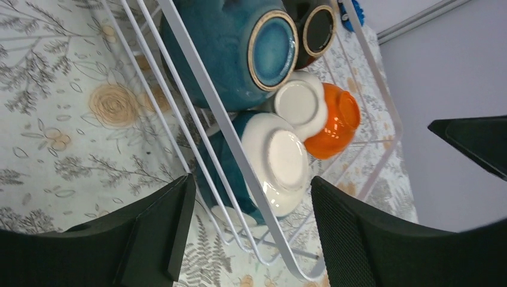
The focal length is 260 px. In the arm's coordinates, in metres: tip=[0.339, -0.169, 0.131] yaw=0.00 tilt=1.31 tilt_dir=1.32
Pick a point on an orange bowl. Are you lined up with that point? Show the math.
Orange bowl: pixel (330, 142)
Going straight down, the gripper lands at: (162, 198)
Gap right in the picture ~ 0.192 m
Gap up in the picture ~ 0.086 m
Picture right, in the arm's axes = (cos(yaw), sin(yaw)) = (cos(0.00), sin(0.00)) = (1.000, 0.000)
Picture up, in the arm's axes = (-sin(yaw), cos(yaw)) = (0.000, 1.000)
Move = gap right * picture right + gap up * picture up = 0.192 * (1.000, 0.000) + 0.086 * (0.000, 1.000) = (0.192, 0.086) m
Target = tip + move = (0.339, -0.169) + (0.192, 0.086) = (0.531, -0.083) m
Distance to move = sqrt(0.192**2 + 0.086**2) = 0.210 m
Lined up (within 0.02 m)? 0.210 >= 0.02, so no
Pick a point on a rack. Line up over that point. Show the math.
Rack: pixel (275, 236)
Going straight down, the gripper lands at: (162, 198)
Gap right in the picture ~ 0.032 m
Gap up in the picture ~ -0.032 m
Picture right, in the arm's axes = (cos(yaw), sin(yaw)) = (cos(0.00), sin(0.00)) = (1.000, 0.000)
Picture up, in the arm's axes = (-sin(yaw), cos(yaw)) = (0.000, 1.000)
Move = gap right * picture right + gap up * picture up = 0.032 * (1.000, 0.000) + (-0.032) * (0.000, 1.000) = (0.032, -0.032) m
Target = tip + move = (0.339, -0.169) + (0.032, -0.032) = (0.371, -0.201) m
Distance to move = sqrt(0.032**2 + (-0.032)**2) = 0.045 m
Lined up already (within 0.02 m)? 0.045 >= 0.02, so no
